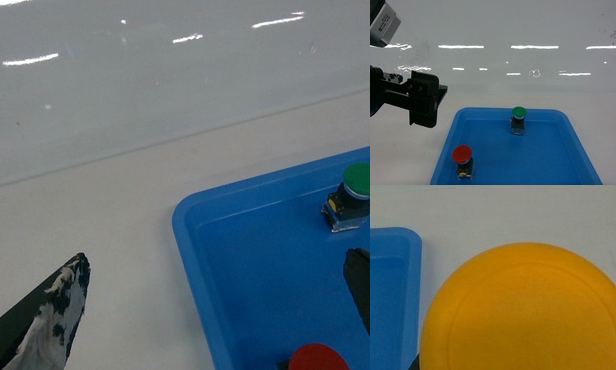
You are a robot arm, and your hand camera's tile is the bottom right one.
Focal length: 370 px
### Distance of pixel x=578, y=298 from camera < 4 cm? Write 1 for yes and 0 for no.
0

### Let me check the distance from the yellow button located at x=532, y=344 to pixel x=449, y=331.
15 mm

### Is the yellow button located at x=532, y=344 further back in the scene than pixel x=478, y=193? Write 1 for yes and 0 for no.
0

